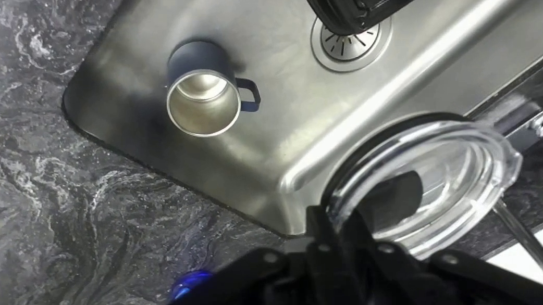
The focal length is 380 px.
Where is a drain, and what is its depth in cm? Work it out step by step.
Position in the image: (344, 53)
Endpoints: (311, 45), (386, 44)
Size in pixels = √((386 − 311)² + (45 − 44)²) = 75 px
Actual size ≈ 11.4 cm
Distance = focal length × actual size ÷ size in pixels = 380 × 11.4 ÷ 75 = 57.8 cm
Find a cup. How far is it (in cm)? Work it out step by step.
Position in the image: (205, 103)
Endpoints: (178, 48), (229, 127)
Size in pixels = √((229 − 178)² + (127 − 48)²) = 94 px
Actual size ≈ 12.5 cm
Distance = focal length × actual size ÷ size in pixels = 380 × 12.5 ÷ 94 = 50.5 cm
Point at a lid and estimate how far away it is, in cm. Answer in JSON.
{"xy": [451, 154], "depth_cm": 17.9}
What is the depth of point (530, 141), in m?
0.515
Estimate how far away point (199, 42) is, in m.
0.506
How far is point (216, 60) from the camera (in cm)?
48.1
